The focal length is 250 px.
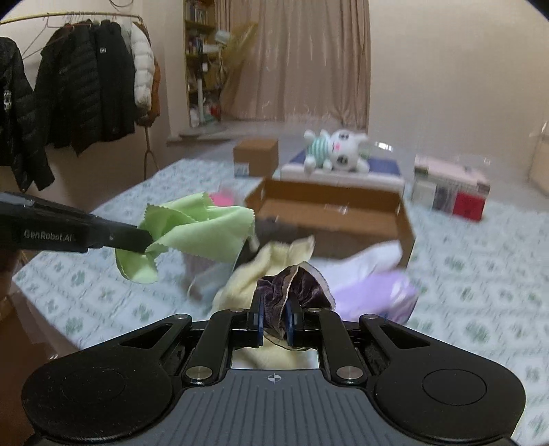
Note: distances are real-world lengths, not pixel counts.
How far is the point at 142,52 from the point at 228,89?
1305 mm

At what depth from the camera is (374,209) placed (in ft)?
1.919

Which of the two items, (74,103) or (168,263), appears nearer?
(168,263)

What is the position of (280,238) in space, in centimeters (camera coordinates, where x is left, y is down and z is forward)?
(-0.9, 0.2, 35.9)

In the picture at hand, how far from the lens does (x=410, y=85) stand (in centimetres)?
111.5

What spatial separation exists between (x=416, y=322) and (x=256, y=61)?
7.882ft

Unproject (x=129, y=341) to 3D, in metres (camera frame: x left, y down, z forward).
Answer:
(0.046, 0.033, 0.068)

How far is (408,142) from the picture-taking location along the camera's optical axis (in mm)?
1289

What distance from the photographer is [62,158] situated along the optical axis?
1.049 m

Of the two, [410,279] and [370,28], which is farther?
[370,28]

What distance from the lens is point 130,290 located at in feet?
1.245

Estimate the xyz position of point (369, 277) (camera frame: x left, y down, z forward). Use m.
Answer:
(-0.115, 0.049, 0.293)

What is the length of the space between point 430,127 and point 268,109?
57.19 inches

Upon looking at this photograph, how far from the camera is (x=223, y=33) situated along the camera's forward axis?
1461 millimetres

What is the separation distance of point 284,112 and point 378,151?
1.286 m

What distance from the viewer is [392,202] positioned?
56.0 cm

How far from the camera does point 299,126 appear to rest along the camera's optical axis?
190.9cm

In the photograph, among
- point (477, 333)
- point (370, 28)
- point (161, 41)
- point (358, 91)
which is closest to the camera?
point (477, 333)

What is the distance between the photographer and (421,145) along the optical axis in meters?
1.264

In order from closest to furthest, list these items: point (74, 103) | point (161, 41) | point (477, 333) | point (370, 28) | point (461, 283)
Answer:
point (477, 333) → point (461, 283) → point (74, 103) → point (370, 28) → point (161, 41)

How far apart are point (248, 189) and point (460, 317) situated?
619mm

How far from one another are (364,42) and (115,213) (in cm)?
208.1
